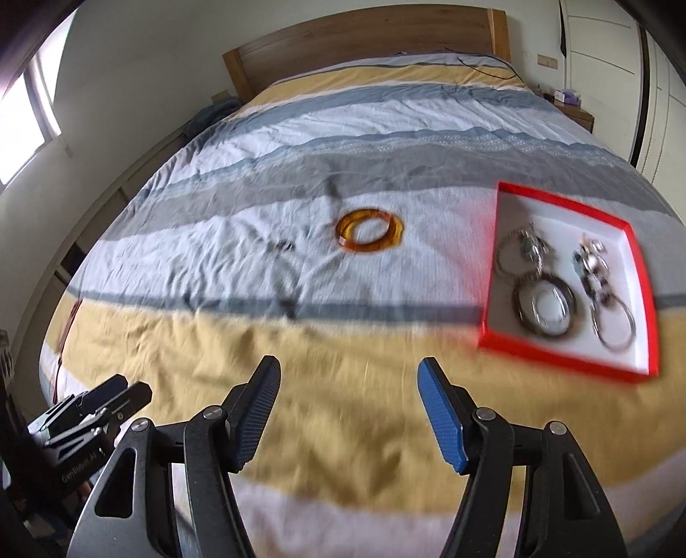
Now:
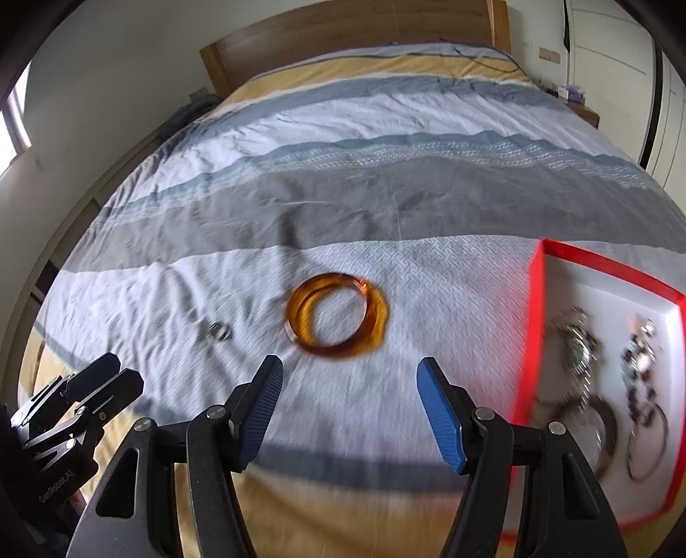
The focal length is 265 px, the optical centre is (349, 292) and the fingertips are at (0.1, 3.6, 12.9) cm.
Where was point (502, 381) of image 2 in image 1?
[478, 257]
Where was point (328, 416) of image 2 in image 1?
[367, 280]
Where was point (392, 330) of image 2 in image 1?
[406, 235]
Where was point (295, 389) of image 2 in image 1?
[344, 269]
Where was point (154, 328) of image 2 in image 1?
[223, 252]
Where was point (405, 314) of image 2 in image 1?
[414, 226]
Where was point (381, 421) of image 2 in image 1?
[402, 280]
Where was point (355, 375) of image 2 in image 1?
[383, 258]
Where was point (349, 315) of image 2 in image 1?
[378, 229]
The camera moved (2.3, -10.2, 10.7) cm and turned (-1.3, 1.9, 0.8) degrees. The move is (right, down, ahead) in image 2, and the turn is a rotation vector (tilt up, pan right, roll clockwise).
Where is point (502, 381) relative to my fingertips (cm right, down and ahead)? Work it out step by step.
Same point in image 1: (478, 257)
Lens distortion: too large to triangulate
Estimated depth ≈ 15.0 cm
Right of the camera ≈ 10.4 cm
Down from the camera ≈ 6.0 cm
Offset = (right, down, depth) - fingertips = (10.4, 6.0, 15.0) - (0.1, 3.6, 12.9) = (10.3, 2.4, 2.1) cm
Would the fingertips close on that exact spot? no
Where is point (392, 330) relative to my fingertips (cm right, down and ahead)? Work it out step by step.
Same point in image 1: (406, 235)
Lens distortion: small
With the camera's turn undone = (406, 235) rotated by (1.3, -1.9, -0.8) degrees = (396, 228)
Shift in y = 228 - 330 = -102 px
Pixels from centre = 228 - 292 = -64 px
Depth = (focal length × move down - pixels from centre × move ahead) / shift = (265 × (-10.2) - (-64) × 10.7) / (-102) = (-2703 - (-684.8)) / (-102) = -2018.2 / (-102) = 19.8 cm
Right of the camera = (x - centre x) × depth / focal length = (392 - 349) × 19.8 / 265 = 3.2 cm
Down from the camera = (y - centre y) × depth / focal length = (330 - 292) × 19.8 / 265 = 2.8 cm
Offset = (right, down, depth) - fingertips = (3.2, 2.8, 19.8) - (0.1, 3.6, 12.9) = (3.1, -0.8, 6.9) cm
Would the fingertips close on that exact spot? no
